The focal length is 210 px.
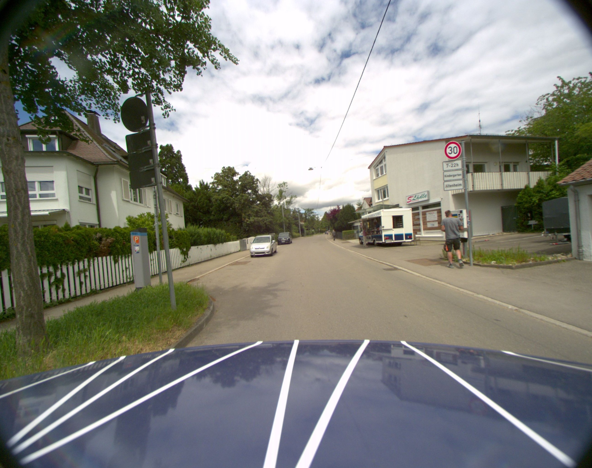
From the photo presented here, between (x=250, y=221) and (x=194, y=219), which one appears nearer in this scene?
(x=250, y=221)

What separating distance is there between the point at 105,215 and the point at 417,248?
20.6 metres

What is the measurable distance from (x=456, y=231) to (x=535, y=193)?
1355 cm

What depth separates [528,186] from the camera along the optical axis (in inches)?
583

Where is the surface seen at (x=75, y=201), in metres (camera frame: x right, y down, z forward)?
(-12.15, -1.88, 11.39)

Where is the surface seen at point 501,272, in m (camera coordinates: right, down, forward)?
(6.20, 1.08, 6.29)

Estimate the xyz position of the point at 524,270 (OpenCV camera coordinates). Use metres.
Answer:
(6.81, 1.01, 6.22)

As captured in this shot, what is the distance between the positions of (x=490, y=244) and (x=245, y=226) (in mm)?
24439

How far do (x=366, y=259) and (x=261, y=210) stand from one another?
1928cm

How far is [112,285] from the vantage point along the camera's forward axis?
22.8 ft

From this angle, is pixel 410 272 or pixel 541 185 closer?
pixel 410 272

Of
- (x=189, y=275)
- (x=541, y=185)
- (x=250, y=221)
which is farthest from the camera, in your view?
(x=250, y=221)

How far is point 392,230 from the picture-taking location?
1506cm

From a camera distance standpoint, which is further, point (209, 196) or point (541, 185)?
point (209, 196)

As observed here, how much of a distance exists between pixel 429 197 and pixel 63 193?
24004 millimetres

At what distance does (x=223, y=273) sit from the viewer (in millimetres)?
9847

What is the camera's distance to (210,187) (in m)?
30.9

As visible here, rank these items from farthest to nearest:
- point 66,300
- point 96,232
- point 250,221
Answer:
1. point 250,221
2. point 96,232
3. point 66,300

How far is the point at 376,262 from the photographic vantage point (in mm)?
10653

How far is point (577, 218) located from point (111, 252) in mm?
15067

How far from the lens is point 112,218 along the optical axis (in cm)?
1310

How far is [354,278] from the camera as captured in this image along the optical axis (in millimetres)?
7554

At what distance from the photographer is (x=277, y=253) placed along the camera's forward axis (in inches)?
717
